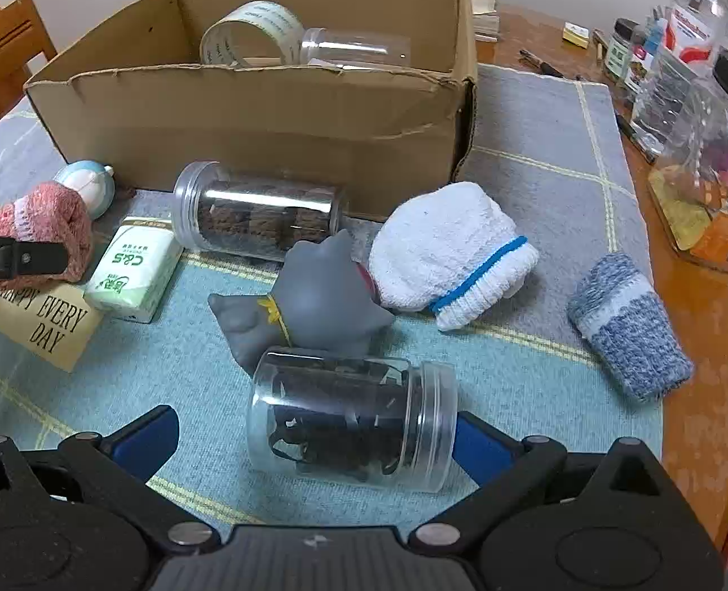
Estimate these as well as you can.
Q: The blue sock at [629, 323] and the spot at [341, 143]: distance (centimeters)?
A: roughly 16.4 cm
Q: Find the distance between the blue sock at [629, 323] and the camera. In centimeters, please.
A: roughly 17.0 cm
Q: Is distance camera to the green tissue pack at [135, 267] smaller than 40 cm? (Y/N)
A: Y
Q: How far from the camera would you say the cloth-covered tabletop at [544, 154] is (centimeters)?
A: roughly 29.4 cm
Q: At what distance from the camera does the cream card at [42, 323] appear (centimeters)?
A: roughly 21.0 cm
Q: Work out how far the cardboard box at [273, 115] is from the camera's viewpoint. In centimeters, please.
A: roughly 19.0 cm
Q: The white sock at [448, 244] is how far from the camera (centimeters)?
A: roughly 19.3 cm
Q: Which is nearer to the camera, would you say: the spot at [519, 182] or the spot at [341, 143]?
A: the spot at [341, 143]
